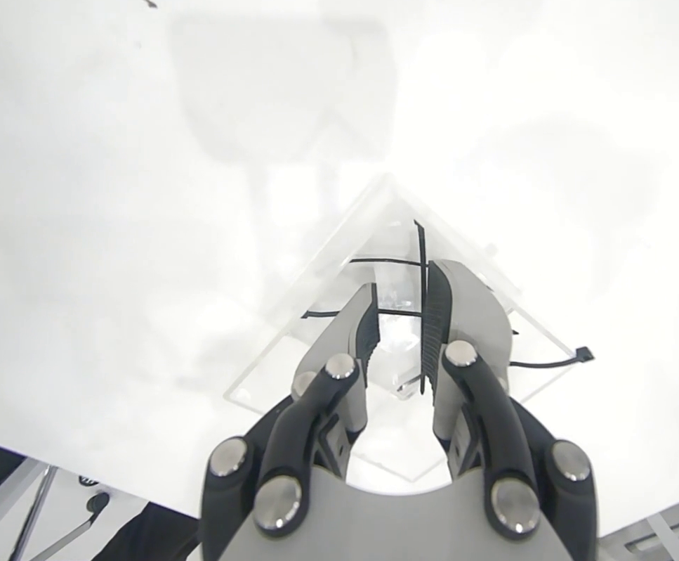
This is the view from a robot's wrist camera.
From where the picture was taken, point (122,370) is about 180 mm away.
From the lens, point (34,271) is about 155 mm away.
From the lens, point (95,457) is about 215 mm away.
